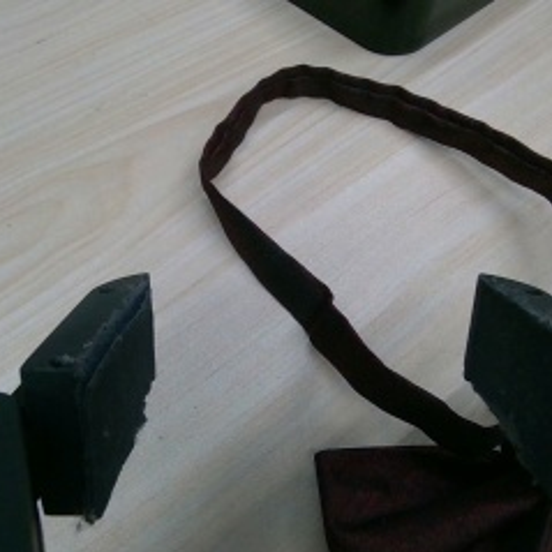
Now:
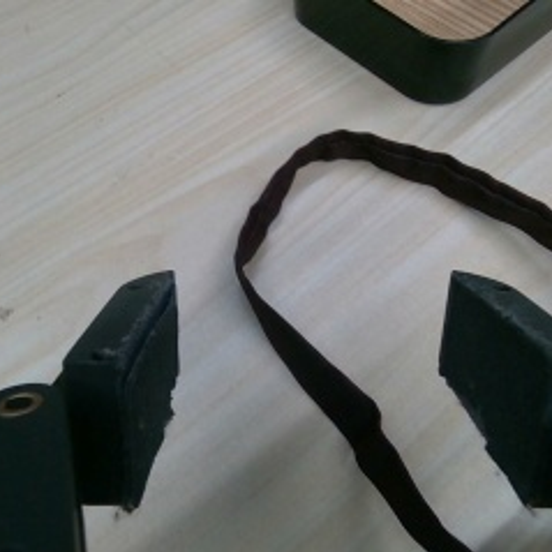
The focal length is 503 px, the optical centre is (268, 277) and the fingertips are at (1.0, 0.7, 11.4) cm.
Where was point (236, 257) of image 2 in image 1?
[202, 172]
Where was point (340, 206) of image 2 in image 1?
[301, 134]
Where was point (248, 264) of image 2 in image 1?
[214, 179]
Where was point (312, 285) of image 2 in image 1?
[274, 198]
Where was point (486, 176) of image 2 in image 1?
[433, 104]
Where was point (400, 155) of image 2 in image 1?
[356, 89]
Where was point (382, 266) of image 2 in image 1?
[338, 183]
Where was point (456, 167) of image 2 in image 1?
[406, 97]
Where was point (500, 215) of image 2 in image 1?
[446, 141]
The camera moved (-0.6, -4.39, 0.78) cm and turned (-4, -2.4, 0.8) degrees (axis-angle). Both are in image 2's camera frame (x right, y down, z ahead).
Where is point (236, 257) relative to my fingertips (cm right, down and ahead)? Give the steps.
Same point in image 1: (202, 172)
Lens distortion: small
Corrected for the turn = (202, 172) rotated by (4, 2.4, -0.8) degrees = (221, 136)
Parallax in y = 136 - 257 = -121 px
Pixels from centre = 136 - 277 = -141 px
Depth = (focal length · move down - pixels from centre · move ahead) / parallax = (503 · (-4.39) - (-141) · 0.78) / (-121) = (-2208.17 - (-109.98)) / (-121) = -2098.19 / (-121) = 17.3 cm
Right of the camera = (x - centre x) · depth / focal length = (236 - 268) · 17.3 / 503 = -1.1 cm
Down from the camera = (y - centre y) · depth / focal length = (257 - 277) · 17.3 / 503 = -0.7 cm
From the fingertips = (right, down, depth) - fingertips = (-1.1, -0.7, 17.3) - (1.0, 0.7, 11.4) = (-2.1, -1.4, 5.9) cm
Between the fingers? no
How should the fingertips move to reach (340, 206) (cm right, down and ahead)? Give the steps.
Same point in image 1: (301, 134)
Lens distortion: small
Corrected for the turn = (301, 134) rotated by (4, 2.4, -0.8) degrees = (321, 94)
Parallax in y = 94 - 206 = -112 px
Pixels from centre = 94 - 277 = -183 px
Depth = (focal length · move down - pixels from centre · move ahead) / parallax = (503 · (-4.39) - (-183) · 0.78) / (-112) = (-2208.17 - (-142.74)) / (-112) = -2065.43 / (-112) = 18.4 cm
Right of the camera = (x - centre x) · depth / focal length = (340 - 268) · 18.4 / 503 = 2.6 cm
Down from the camera = (y - centre y) · depth / focal length = (206 - 277) · 18.4 / 503 = -2.6 cm
From the fingertips = (right, down, depth) - fingertips = (2.6, -2.6, 18.4) - (1.0, 0.7, 11.4) = (1.6, -3.3, 7.0) cm
Between the fingers? no
